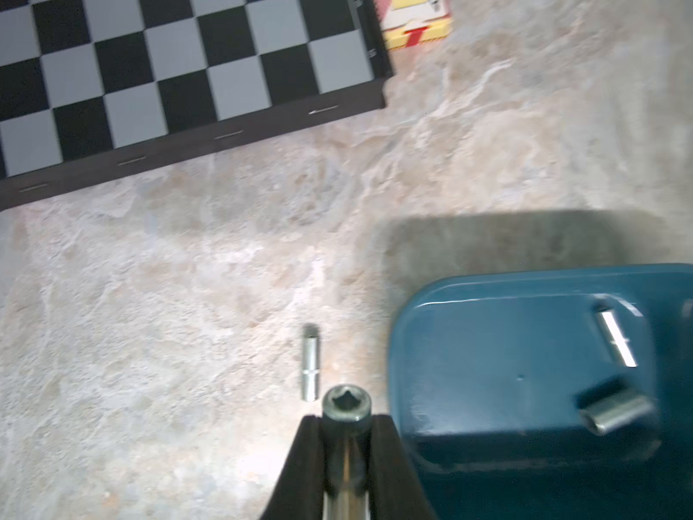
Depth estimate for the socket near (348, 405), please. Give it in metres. 0.070 m.
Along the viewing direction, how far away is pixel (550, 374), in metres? 0.246 m.
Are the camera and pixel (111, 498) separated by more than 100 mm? Yes.
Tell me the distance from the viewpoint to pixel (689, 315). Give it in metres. 0.219 m.
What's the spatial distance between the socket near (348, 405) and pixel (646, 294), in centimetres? 29.6 cm.
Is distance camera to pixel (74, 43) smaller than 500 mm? Yes.
